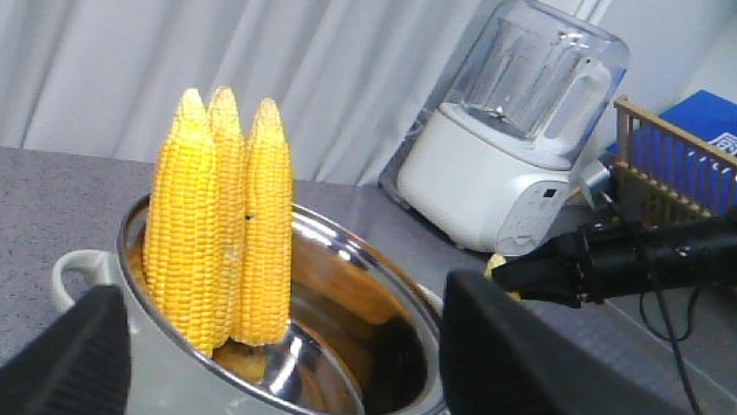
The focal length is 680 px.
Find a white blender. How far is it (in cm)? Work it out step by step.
Position in the image: (485, 170)
Opposite edges: (452, 240), (573, 18)
Apparent span = sqrt((573 - 452)^2 + (240 - 18)^2) = 253 px
Real span ≈ 35.9 cm
Distance = focal length * real span / apparent span = 680 * 35.9 / 253 = 96.5 cm
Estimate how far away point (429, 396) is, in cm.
40.4
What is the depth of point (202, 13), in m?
0.80
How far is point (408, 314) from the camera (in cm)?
49.8
